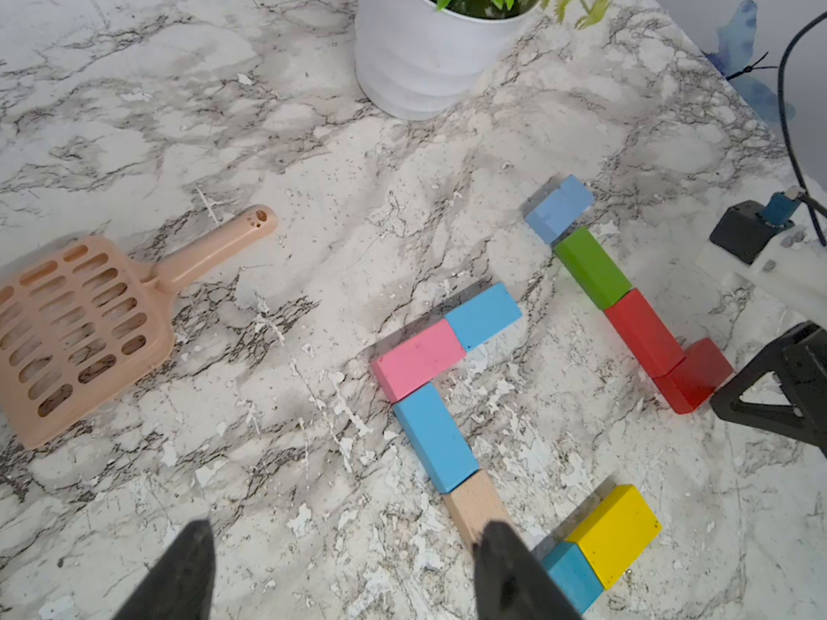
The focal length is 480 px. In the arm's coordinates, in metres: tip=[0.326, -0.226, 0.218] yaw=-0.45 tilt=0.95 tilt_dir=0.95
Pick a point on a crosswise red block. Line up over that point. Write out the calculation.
Crosswise red block: at (695, 375)
Going straight down, the gripper lands at: (259, 527)
Error right in the picture ~ 0.321 m
Error up in the picture ~ 0.096 m
Picture right, in the arm's axes = (cos(yaw), sin(yaw)) = (cos(-0.45), sin(-0.45)) = (0.900, -0.435)
Picture up, in the arm's axes = (-sin(yaw), cos(yaw)) = (0.435, 0.900)
Move = error right * picture right + error up * picture up = 0.321 * (0.900, -0.435) + 0.096 * (0.435, 0.900) = (0.331, -0.053) m
Target = tip + move = (0.326, -0.226) + (0.331, -0.053) = (0.657, -0.279) m
Length of the move = sqrt(0.331**2 + (-0.053)**2) = 0.335 m
Lined up to begin with (within 0.02 m)? 0.335 >= 0.02, so no
